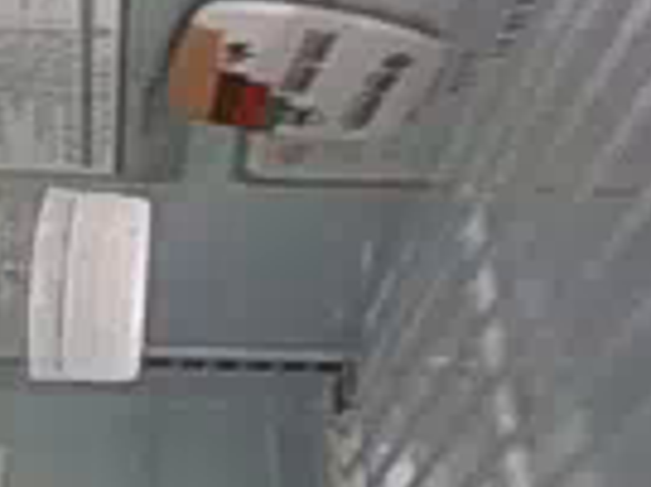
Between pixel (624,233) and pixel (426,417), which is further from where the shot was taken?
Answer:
Of pixel (426,417) and pixel (624,233), the more remote from the camera is pixel (426,417).
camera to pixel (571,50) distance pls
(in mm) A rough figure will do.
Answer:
The camera is separated from pixel (571,50) by 240 millimetres.
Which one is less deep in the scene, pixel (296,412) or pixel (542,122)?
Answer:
Checking pixel (296,412) against pixel (542,122), the one with less depth is pixel (542,122).
